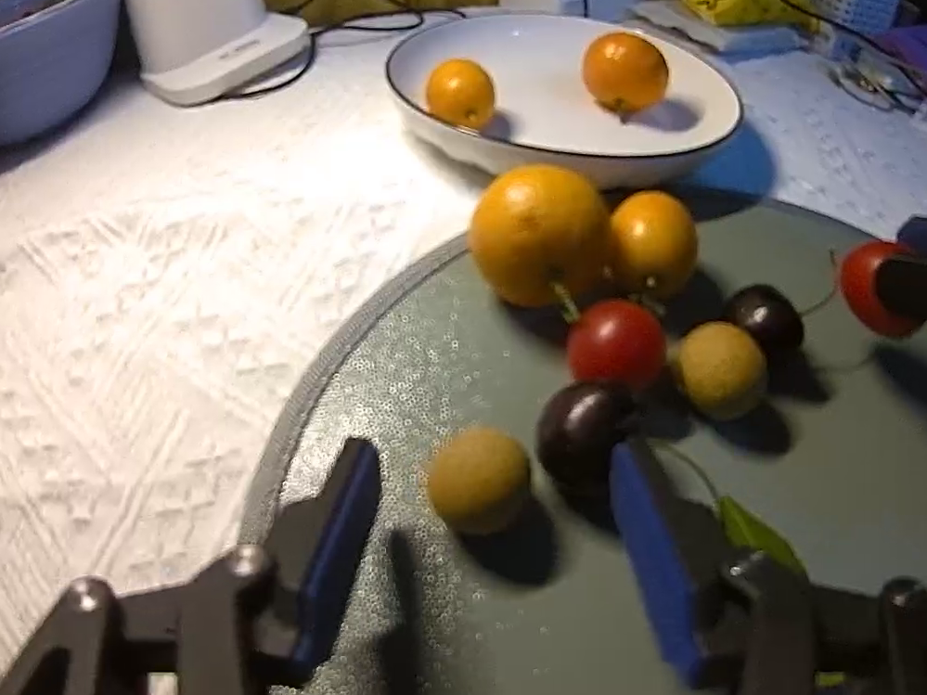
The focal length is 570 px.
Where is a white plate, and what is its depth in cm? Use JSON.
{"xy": [550, 122], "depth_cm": 26.6}
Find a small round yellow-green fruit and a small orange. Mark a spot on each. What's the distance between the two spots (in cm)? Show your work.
Small round yellow-green fruit: at (478, 477), depth ≈ 11.6 cm
Small orange: at (627, 75), depth ≈ 25.0 cm
Gap across the image ≈ 16.3 cm
Depth gap = 25.0 − 11.6 = 13.4 cm
Distance = √(gap across the image² + depth gap²) = √(16.3² + 13.4²) = 21.1 cm
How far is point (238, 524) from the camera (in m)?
0.13
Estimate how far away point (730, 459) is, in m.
0.15
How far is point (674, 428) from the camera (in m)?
0.15
